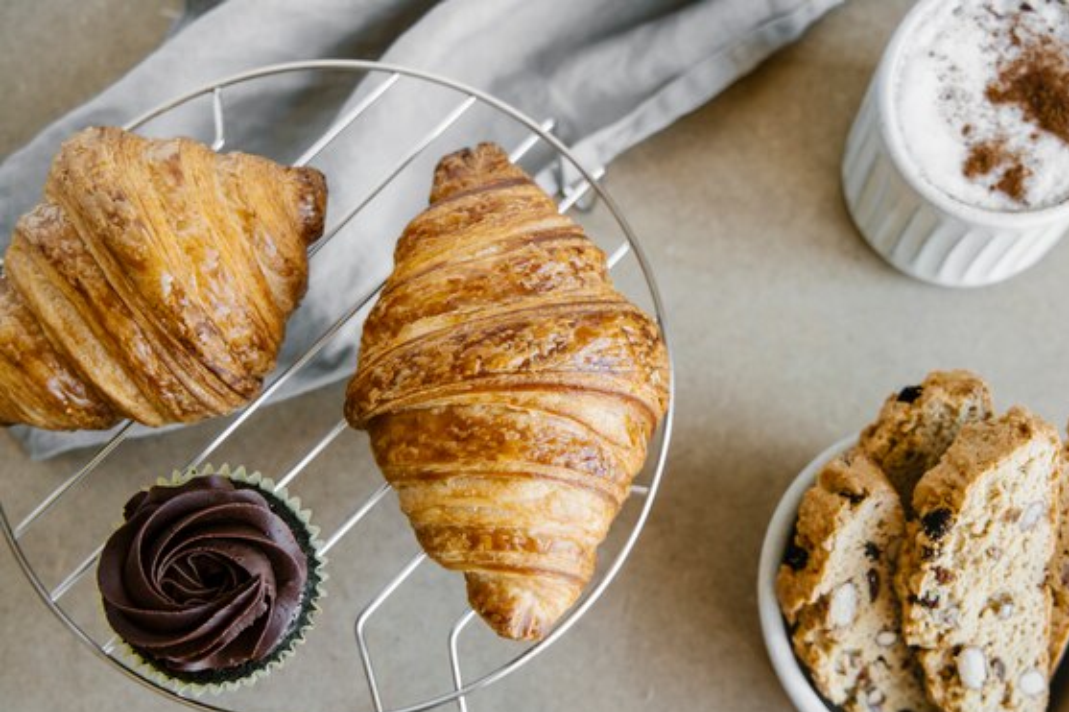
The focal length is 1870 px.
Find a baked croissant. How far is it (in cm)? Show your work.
Location: (507, 390)
Edges: (480, 148), (534, 636)
Apparent span = sqrt((534 - 480)^2 + (636 - 148)^2) = 491 px
True span: about 14.2 cm
Distance = focal length * true span / apparent span = 1870 * 14.2 / 491 = 54.1 cm
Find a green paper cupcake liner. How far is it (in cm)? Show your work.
Location: (302, 618)
Edges: (200, 695), (286, 490)
Apparent span = sqrt((286 - 200)^2 + (695 - 490)^2) = 222 px
True span: about 6.7 cm
Distance = focal length * true span / apparent span = 1870 * 6.7 / 222 = 56.4 cm
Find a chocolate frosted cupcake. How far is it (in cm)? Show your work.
Location: (212, 578)
Edges: (142, 663), (283, 490)
Apparent span = sqrt((283 - 142)^2 + (663 - 490)^2) = 223 px
True span: about 6.4 cm
Distance = focal length * true span / apparent span = 1870 * 6.4 / 223 = 53.7 cm
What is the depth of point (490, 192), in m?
0.565
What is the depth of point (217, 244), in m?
0.550
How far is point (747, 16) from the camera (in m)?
0.646
